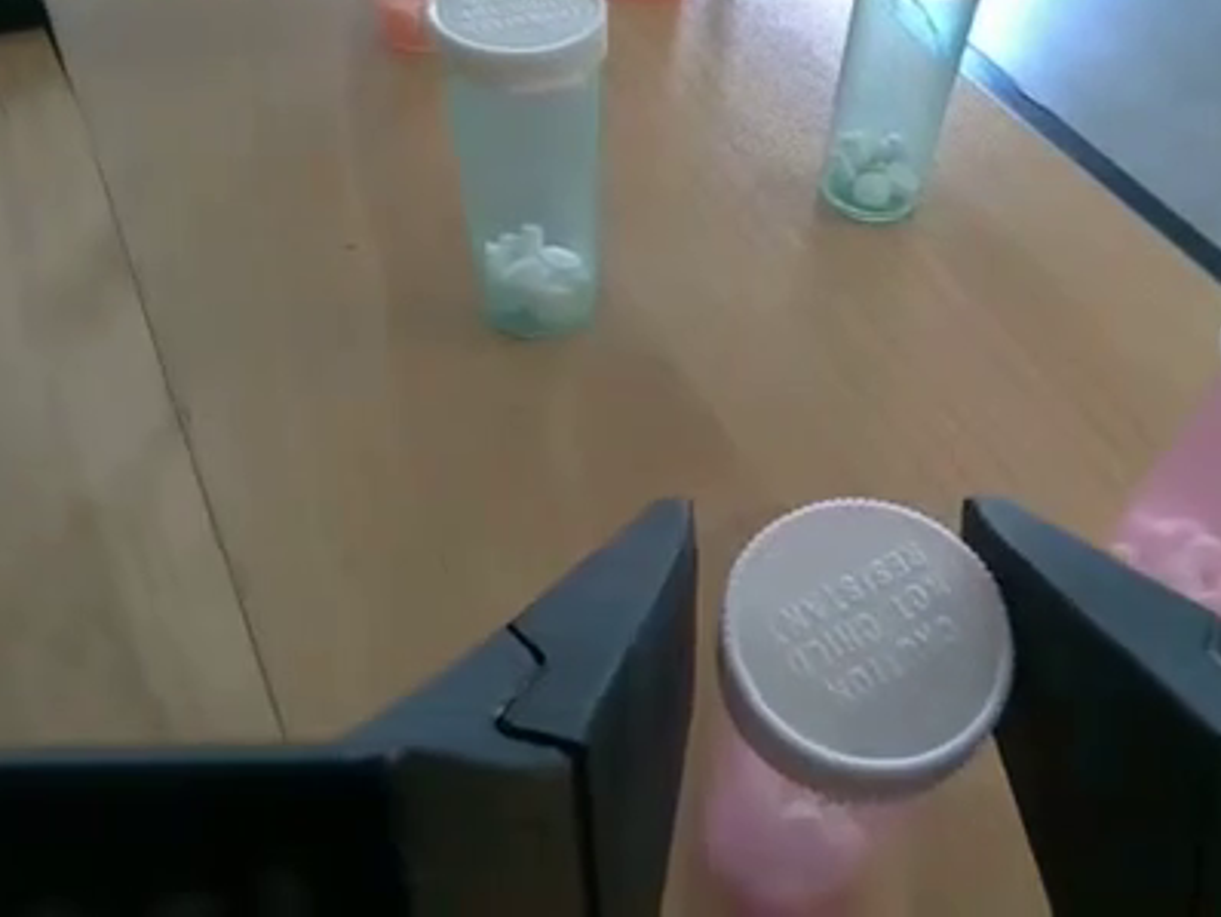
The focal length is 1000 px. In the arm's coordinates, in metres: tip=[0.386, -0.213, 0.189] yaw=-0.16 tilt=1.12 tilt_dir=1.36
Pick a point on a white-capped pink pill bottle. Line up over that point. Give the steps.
White-capped pink pill bottle: pixel (845, 688)
Going straight down, the gripper lands at: (789, 723)
Offset right in the image ≈ -0.003 m
Offset up in the image ≈ -0.024 m, ignoring height (the point only appears above the landing spot because of the viewpoint)
Image right, in the arm's axes = (cos(yaw), sin(yaw)) = (cos(-0.16), sin(-0.16)) = (0.987, -0.159)
Image up, in the arm's axes = (-sin(yaw), cos(yaw)) = (0.159, 0.987)
Move = offset right × image right + offset up × image up = -0.003 × (0.987, -0.159) + (-0.024) × (0.159, 0.987) = (-0.007, -0.023) m
New position = tip + move = (0.386, -0.213) + (-0.007, -0.023) = (0.379, -0.236) m
Length of the move = √((-0.007)² + (-0.023)²) = 0.024 m
Lined up already (within 0.02 m)? 0.024 ≥ 0.02, so no
